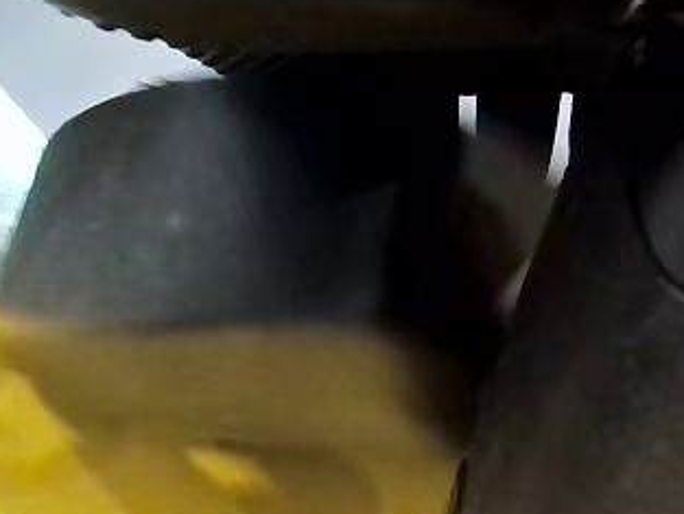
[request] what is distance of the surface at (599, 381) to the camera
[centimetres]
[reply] It's roughly 6.4 centimetres from the lens.
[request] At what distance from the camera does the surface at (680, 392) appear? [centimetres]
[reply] Estimated at 5.9 centimetres.
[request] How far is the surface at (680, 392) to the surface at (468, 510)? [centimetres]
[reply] About 3.5 centimetres, straight-line.
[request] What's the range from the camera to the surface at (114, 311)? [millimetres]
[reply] Approximately 101 millimetres.
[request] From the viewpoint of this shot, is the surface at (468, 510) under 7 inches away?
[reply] Yes
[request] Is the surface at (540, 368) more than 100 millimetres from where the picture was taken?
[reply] No
